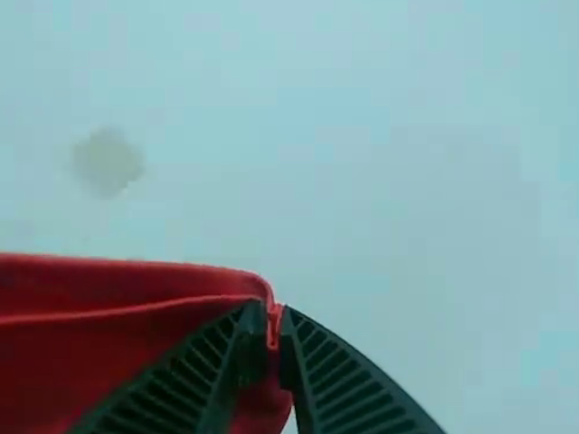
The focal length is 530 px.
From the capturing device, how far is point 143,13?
401 millimetres

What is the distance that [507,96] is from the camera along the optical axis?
393mm

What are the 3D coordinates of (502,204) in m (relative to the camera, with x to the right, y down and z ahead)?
(0.155, -0.009, 0.379)

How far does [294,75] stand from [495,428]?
287mm

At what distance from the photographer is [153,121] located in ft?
1.262

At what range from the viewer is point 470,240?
0.374 m

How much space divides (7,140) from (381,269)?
282 millimetres

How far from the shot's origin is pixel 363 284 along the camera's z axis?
0.367 meters

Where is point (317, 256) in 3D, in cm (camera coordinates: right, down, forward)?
(2.0, 2.8, 36.8)

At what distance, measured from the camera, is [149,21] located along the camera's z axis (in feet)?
1.312

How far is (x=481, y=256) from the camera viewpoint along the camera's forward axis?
0.372 m

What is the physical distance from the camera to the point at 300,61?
394 mm

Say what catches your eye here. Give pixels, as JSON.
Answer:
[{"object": "red shirt", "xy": [63, 337]}]

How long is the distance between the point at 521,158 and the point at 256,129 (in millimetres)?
196

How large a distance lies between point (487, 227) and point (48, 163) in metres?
0.316
